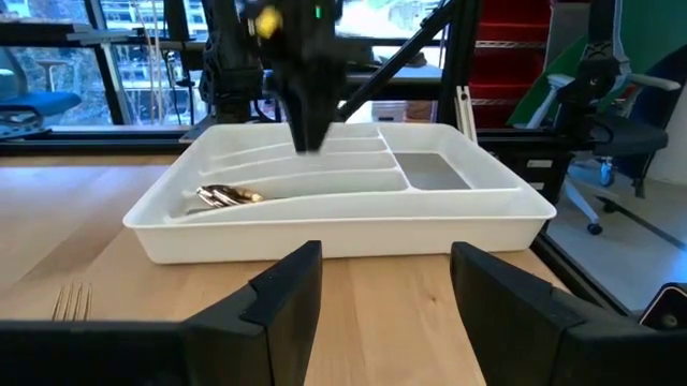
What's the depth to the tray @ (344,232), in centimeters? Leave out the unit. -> 31.1
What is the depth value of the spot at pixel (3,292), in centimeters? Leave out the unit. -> 28.4
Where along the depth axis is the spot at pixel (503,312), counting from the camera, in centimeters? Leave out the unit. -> 7.4
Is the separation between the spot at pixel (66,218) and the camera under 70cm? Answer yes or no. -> yes
